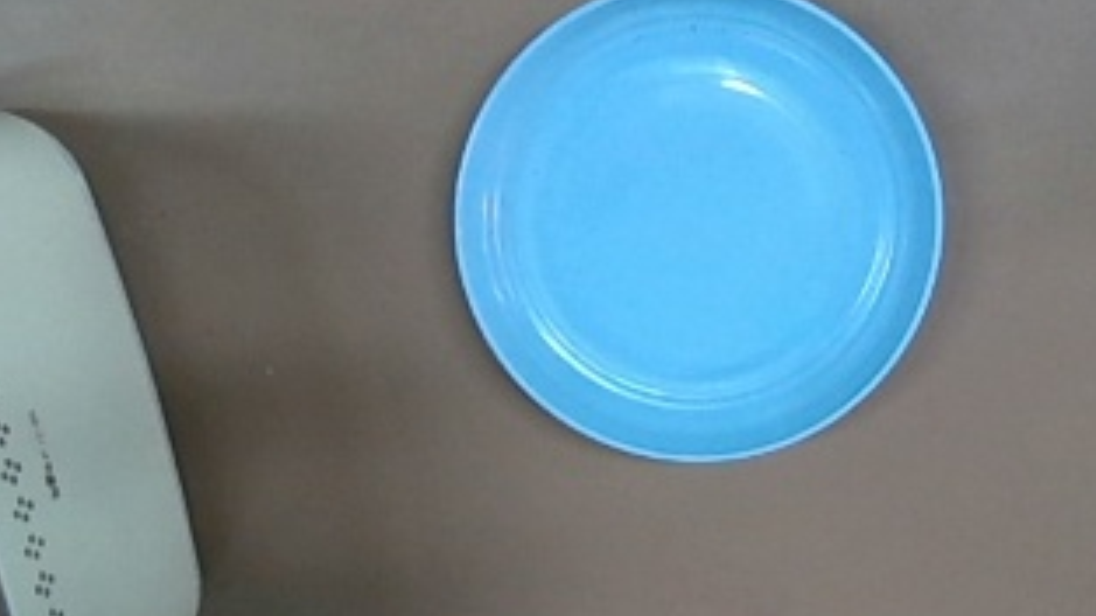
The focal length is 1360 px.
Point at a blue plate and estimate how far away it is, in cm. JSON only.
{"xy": [702, 204], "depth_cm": 56.8}
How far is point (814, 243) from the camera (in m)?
0.571
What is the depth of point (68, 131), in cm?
56.1
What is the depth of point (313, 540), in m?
0.600
